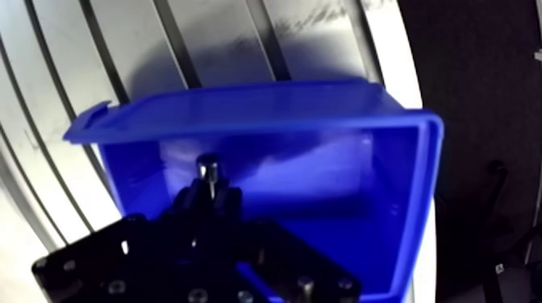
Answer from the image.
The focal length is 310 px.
Which is nearest the camera out of the surface at (2, 158) and the surface at (326, 172)?
Answer:
the surface at (326, 172)
Estimate how far the surface at (326, 172) lies from the surface at (274, 96) in the physical scene. Round it.
Answer:
roughly 0.07 m
What's the distance from my viewpoint to the surface at (274, 96)? Round it.
Answer:
roughly 0.14 m
depth of the surface at (512, 18)
Round it.
Answer:
roughly 0.84 m
